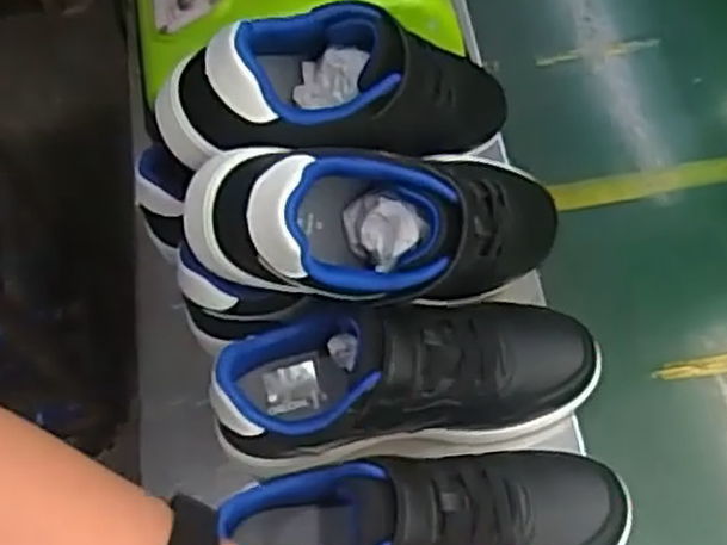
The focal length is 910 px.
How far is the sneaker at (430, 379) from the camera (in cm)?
52.0
